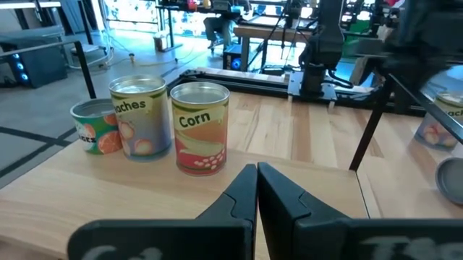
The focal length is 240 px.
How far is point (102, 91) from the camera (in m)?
2.610
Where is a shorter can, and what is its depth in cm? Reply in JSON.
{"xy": [95, 126], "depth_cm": 29.9}
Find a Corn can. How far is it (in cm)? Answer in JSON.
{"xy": [199, 129], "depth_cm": 25.9}
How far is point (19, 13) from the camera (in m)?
2.842
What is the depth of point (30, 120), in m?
2.079
